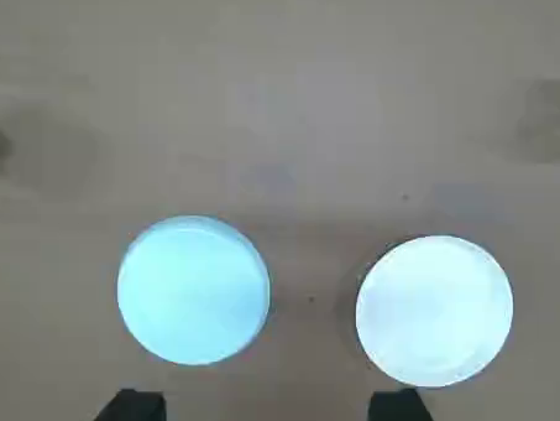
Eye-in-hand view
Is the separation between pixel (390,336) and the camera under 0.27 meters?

nope

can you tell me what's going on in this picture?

two round, plate-like things, one pale blue and one white, are lying on a plain greyish-brown surface. the dark tips of a gripper poke in at the bottom edge, and they aren't holding anything.

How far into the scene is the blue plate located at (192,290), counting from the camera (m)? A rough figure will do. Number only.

0.54

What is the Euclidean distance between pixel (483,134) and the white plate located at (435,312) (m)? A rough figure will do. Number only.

0.21

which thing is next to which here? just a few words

pale blue plate next to white plate

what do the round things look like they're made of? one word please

plastic

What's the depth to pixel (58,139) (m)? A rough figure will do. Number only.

0.56

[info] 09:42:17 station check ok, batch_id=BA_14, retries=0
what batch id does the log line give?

the batch id in the log is BA_14.

